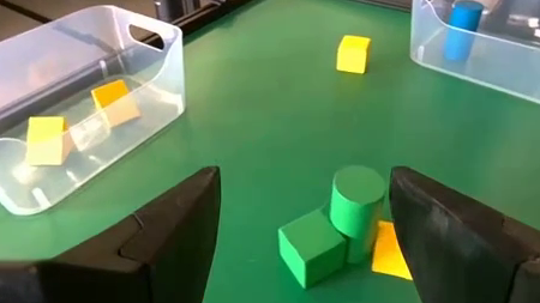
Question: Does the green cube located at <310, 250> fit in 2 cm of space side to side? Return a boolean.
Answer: False

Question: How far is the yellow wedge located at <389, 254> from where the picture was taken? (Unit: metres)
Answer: 0.246 m or so.

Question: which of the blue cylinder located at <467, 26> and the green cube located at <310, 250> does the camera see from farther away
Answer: The blue cylinder, it's more distant.

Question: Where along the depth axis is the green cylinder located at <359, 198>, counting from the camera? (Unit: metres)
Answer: About 0.218 m.

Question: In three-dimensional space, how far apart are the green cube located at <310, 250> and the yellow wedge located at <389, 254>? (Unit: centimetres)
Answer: Looks like 5.5 cm.

